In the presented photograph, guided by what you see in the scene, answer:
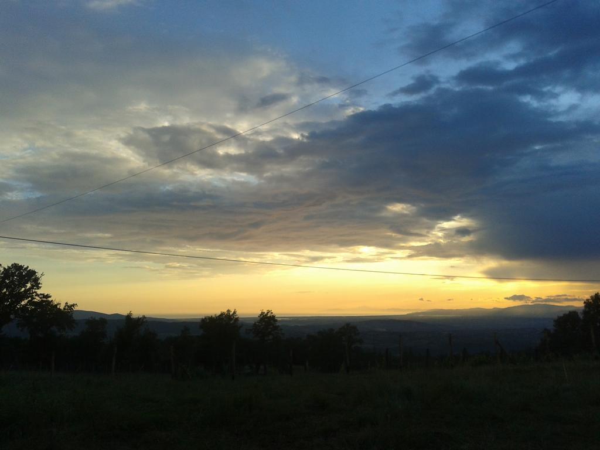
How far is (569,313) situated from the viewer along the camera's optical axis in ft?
155

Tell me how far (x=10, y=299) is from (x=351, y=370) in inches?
1268

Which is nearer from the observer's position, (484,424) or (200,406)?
(484,424)

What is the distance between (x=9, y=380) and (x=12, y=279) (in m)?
27.3

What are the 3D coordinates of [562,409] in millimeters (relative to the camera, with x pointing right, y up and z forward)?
(6165, -4347, 11000)

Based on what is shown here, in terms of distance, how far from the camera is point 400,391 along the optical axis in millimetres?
12906

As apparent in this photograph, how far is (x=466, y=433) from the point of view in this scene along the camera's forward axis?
902cm

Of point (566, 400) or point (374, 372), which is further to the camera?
point (374, 372)

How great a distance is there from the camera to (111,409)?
1108cm

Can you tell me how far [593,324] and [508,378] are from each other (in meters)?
33.9

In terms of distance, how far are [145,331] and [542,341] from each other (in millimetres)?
38948

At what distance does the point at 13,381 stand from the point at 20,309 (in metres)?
27.4

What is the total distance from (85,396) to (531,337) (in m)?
67.9

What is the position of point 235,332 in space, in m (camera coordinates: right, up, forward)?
(-6.57, -11.01, 47.91)

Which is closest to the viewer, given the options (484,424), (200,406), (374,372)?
(484,424)

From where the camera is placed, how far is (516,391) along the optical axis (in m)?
13.4

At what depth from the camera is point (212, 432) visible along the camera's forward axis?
969 centimetres

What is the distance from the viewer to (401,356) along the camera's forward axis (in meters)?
22.3

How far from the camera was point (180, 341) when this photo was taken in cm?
4803

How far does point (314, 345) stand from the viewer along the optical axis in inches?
2163

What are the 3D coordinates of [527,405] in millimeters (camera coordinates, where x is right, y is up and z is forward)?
(5478, -4350, 11258)

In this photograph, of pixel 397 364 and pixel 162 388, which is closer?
pixel 162 388

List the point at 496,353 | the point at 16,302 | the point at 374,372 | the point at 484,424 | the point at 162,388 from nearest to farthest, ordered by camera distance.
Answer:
the point at 484,424 → the point at 162,388 → the point at 374,372 → the point at 496,353 → the point at 16,302
